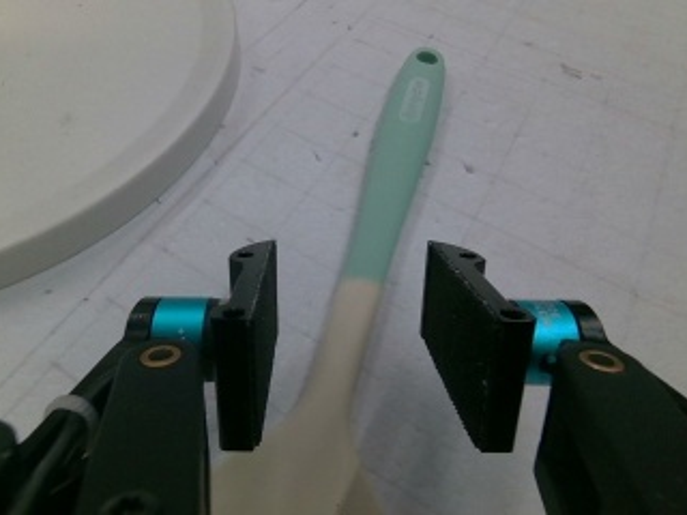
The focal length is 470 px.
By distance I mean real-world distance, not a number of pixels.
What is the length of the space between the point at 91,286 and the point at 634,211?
0.17 metres

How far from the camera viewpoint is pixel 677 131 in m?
0.18

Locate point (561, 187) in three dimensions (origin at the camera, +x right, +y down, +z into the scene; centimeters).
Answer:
(7.0, -2.3, 15.7)

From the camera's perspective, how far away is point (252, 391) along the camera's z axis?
0.07 metres

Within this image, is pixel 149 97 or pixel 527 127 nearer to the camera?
pixel 149 97

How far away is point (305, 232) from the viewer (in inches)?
5.35

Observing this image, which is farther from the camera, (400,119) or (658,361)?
(400,119)

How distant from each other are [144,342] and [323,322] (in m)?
0.06

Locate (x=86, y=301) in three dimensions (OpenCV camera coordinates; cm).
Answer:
(-6.7, 1.1, 11.6)

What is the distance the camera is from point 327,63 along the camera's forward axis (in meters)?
0.18

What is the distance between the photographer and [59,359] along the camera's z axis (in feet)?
0.35

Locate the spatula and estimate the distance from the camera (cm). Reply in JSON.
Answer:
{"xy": [385, 204], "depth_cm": 14.2}

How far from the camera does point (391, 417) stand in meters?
0.11

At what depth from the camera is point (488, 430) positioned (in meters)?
0.08

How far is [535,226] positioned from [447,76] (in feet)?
0.24

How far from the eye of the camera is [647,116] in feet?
0.60

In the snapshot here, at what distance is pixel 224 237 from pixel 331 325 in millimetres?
40

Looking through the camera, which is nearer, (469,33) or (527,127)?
(527,127)
